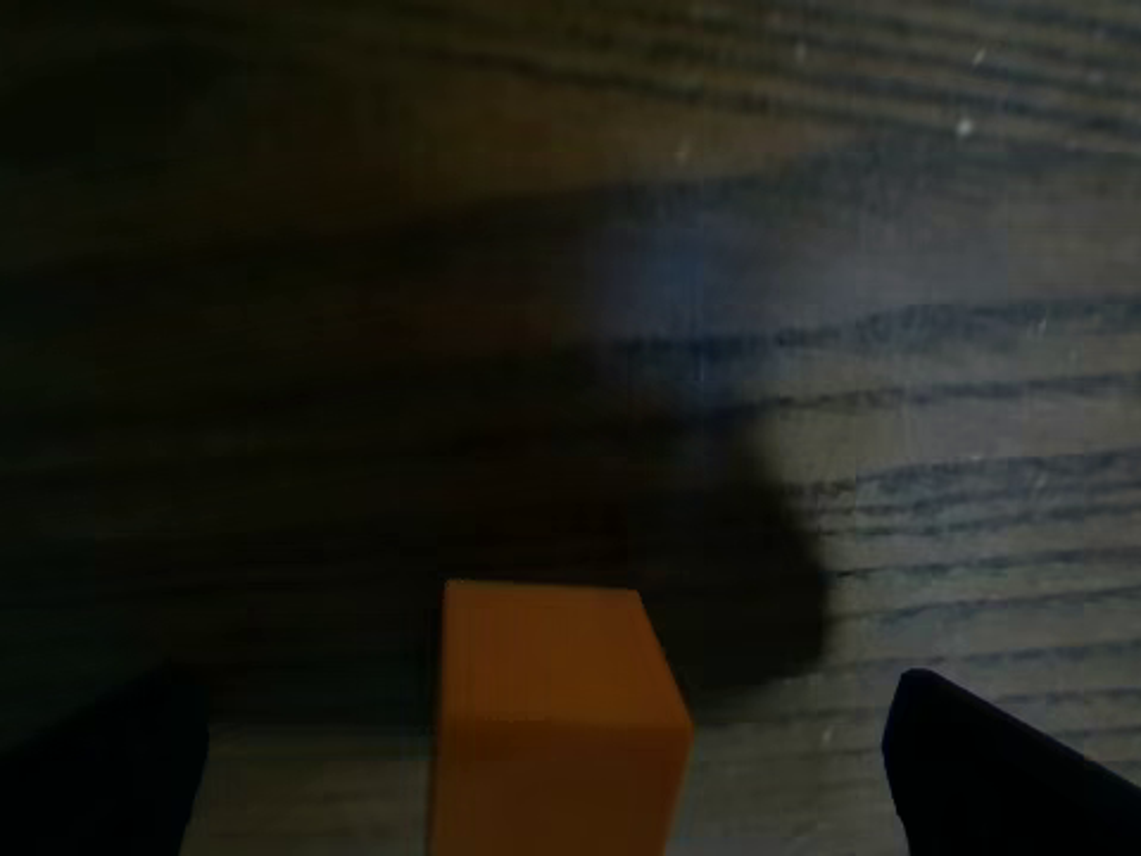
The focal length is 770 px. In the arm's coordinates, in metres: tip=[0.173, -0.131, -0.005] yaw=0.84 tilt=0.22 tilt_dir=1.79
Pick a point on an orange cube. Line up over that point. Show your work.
Orange cube: pixel (557, 714)
Where the gripper would land: (538, 714)
Error right in the image ~ 0.000 m
Error up in the image ~ 0.012 m
Image right, in the arm's axes = (cos(yaw), sin(yaw)) = (cos(0.84), sin(0.84)) = (0.667, 0.745)
Image up, in the arm's axes = (-sin(yaw), cos(yaw)) = (-0.745, 0.667)
Move = error right * image right + error up * image up = 0.000 * (0.667, 0.745) + 0.012 * (-0.745, 0.667) = (-0.009, 0.008) m
Target = tip + move = (0.173, -0.131) + (-0.009, 0.008) = (0.164, -0.123) m
Length of the move = sqrt((-0.009)**2 + 0.008**2) = 0.012 m
Lined up to begin with (within 0.02 m)? 0.012 < 0.02, so yes
